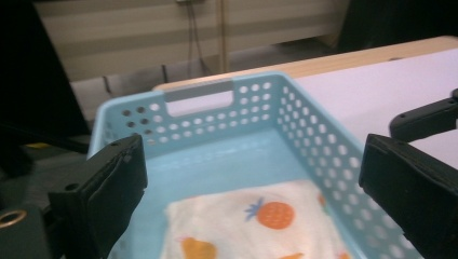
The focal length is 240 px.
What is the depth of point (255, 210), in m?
0.220
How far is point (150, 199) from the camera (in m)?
0.248
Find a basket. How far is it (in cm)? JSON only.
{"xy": [268, 139], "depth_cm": 31.0}
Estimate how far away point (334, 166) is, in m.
0.216
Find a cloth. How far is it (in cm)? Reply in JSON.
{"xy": [268, 221], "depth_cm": 21.4}
